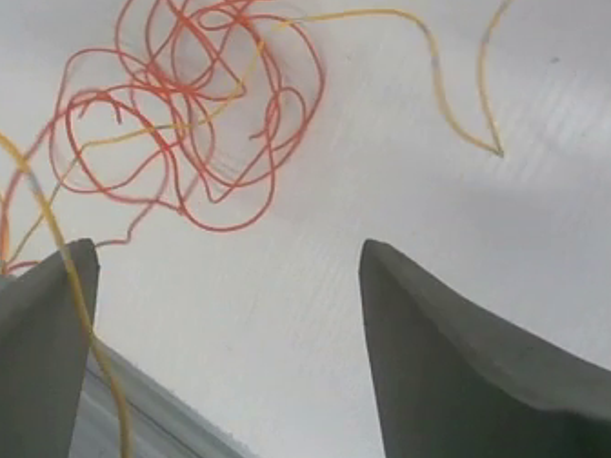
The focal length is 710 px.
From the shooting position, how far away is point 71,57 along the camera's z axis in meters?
0.441

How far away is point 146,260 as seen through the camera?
0.434 m

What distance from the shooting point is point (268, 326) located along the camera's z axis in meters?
0.405

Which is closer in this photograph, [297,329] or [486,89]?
[486,89]

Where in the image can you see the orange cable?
(91, 338)

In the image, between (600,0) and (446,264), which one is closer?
(600,0)

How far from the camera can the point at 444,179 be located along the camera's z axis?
1.171 feet

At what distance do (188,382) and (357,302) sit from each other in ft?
0.400

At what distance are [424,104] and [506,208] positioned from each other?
0.209ft

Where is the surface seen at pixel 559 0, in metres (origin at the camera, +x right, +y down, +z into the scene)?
(0.116, -0.105, 0.328)

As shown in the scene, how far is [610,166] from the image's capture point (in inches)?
12.93

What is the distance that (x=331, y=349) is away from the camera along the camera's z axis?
0.390m

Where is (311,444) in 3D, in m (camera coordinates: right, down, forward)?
(0.003, 0.117, 0.402)

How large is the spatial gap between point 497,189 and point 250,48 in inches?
6.02

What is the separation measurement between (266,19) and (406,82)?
0.088 m

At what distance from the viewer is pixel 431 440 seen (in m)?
0.102

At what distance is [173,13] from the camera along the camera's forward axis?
0.408m
